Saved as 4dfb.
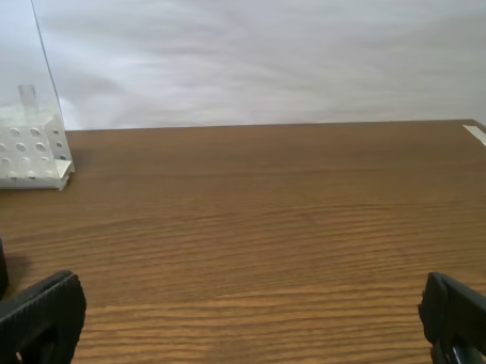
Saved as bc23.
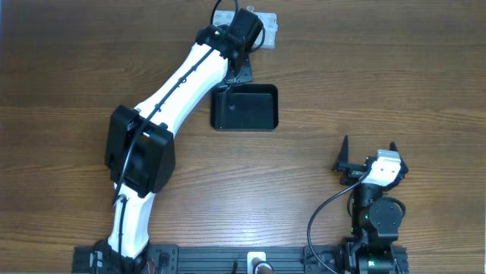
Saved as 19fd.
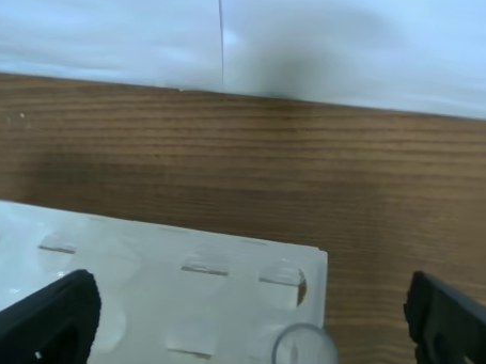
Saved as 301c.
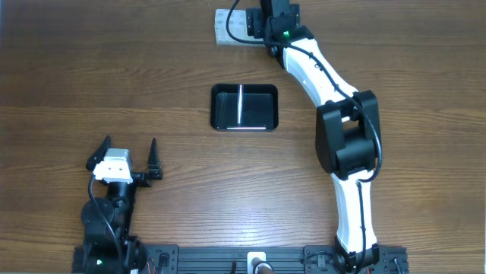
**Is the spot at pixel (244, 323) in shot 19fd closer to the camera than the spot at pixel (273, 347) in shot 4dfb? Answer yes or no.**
yes

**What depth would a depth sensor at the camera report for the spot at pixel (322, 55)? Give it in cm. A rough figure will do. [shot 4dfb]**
59

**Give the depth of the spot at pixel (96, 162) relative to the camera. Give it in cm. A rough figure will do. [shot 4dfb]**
51

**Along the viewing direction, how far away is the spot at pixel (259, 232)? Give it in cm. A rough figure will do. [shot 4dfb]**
39

